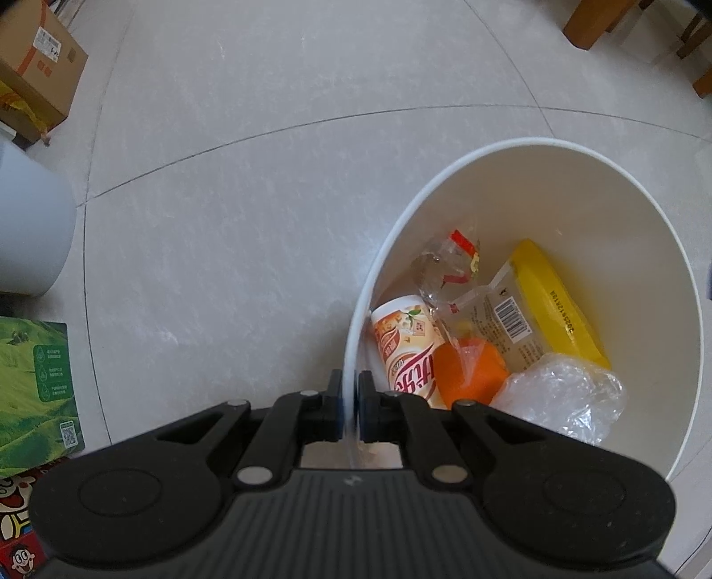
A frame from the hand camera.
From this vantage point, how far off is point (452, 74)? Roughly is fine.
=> around 45 cm
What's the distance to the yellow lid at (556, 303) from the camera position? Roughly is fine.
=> around 24 cm
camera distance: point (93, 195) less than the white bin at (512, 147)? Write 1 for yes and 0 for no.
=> 0
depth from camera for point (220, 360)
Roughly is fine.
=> around 39 cm
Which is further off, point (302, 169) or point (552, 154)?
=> point (302, 169)
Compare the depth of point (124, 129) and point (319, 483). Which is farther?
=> point (124, 129)
